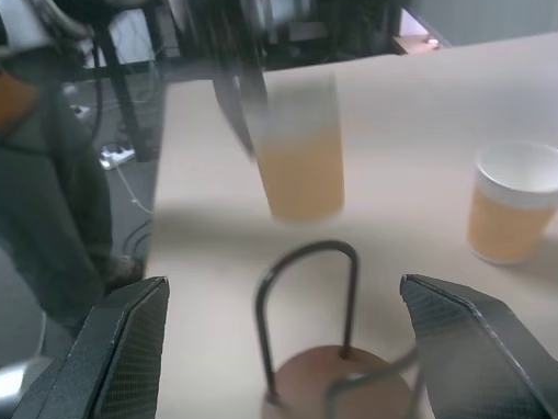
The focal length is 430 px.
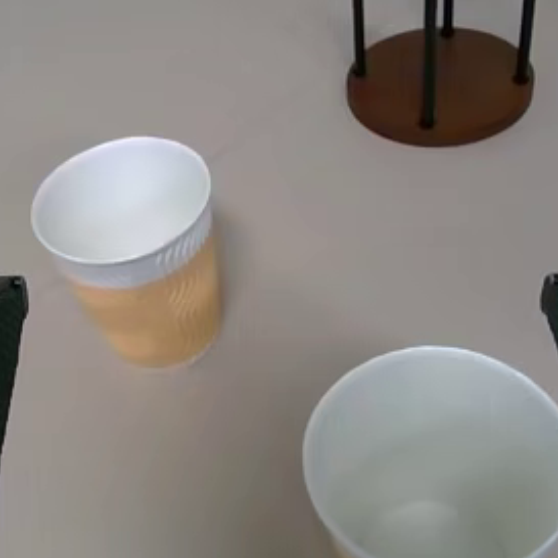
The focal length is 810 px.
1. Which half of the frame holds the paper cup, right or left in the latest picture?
Left.
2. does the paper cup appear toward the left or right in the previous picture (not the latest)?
Right.
